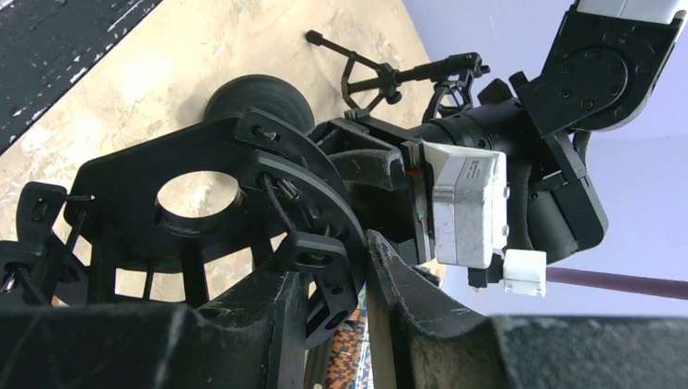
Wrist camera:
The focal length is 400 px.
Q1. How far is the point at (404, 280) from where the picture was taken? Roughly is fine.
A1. approximately 9 cm

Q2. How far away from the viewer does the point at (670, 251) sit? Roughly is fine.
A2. approximately 70 cm

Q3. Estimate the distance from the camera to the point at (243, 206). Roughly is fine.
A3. approximately 15 cm

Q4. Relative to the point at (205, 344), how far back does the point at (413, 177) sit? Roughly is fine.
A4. approximately 18 cm

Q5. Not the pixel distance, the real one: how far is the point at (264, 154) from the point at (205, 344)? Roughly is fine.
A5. approximately 9 cm

